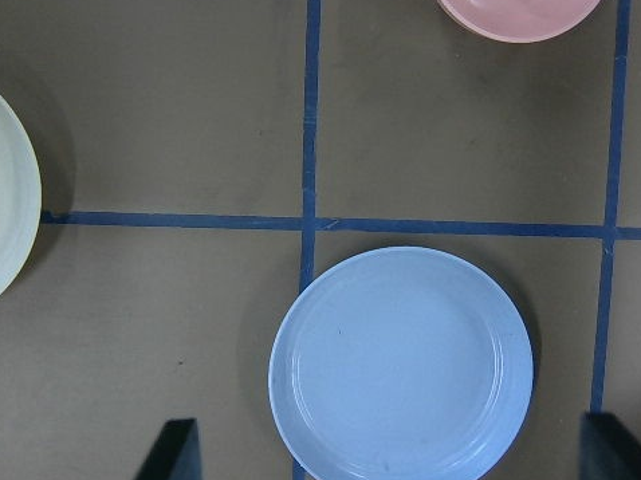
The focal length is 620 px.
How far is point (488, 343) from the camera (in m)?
0.491
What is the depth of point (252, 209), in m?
0.476
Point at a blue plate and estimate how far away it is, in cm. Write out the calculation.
Position in the image: (400, 373)
Edges: (270, 376), (531, 376)
Apparent size = 531 - 270 = 261 px
Physical size: about 20.2 cm
Depth = focal length * physical size / apparent size = 620 * 20.2 / 261 = 48.0 cm
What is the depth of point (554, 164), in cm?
49.0
